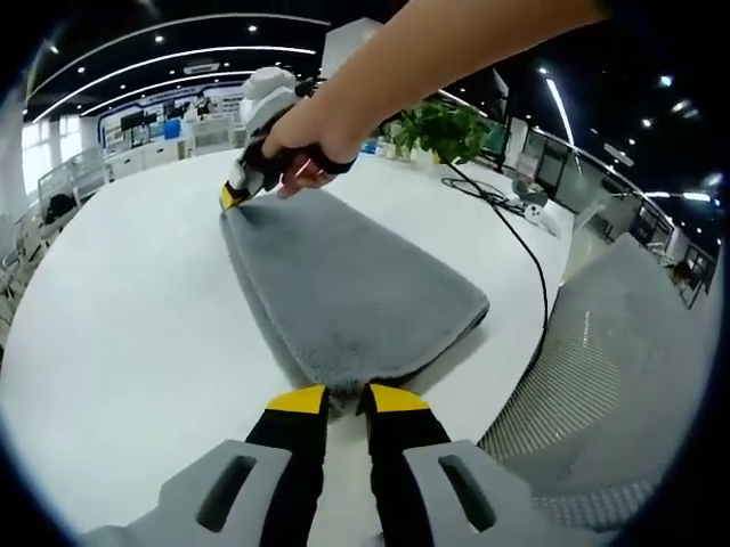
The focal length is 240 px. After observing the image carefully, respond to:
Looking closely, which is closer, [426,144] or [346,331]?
[346,331]

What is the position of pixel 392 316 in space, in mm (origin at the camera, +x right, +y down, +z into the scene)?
(26, 30, 183)

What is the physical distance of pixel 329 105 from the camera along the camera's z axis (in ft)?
0.522

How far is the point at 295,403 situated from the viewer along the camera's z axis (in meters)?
0.086

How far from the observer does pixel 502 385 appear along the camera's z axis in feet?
0.538

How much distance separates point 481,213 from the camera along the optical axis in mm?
528

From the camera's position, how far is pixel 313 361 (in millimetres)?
140

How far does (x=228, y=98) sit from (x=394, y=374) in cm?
678.4

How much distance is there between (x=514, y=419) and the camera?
13.7 centimetres

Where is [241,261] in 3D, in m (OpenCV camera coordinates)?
(-0.132, -0.017, 0.248)

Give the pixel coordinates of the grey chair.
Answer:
(616, 376)

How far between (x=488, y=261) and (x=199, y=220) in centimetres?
45.9

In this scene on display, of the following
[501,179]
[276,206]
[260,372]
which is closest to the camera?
[260,372]

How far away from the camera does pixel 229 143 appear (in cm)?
208.4

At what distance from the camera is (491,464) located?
1.77 inches

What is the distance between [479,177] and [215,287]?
3.867ft

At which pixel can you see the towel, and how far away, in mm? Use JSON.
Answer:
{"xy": [342, 291], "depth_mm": 202}

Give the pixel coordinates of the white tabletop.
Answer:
(126, 296)

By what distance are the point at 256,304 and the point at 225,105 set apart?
256.54 inches
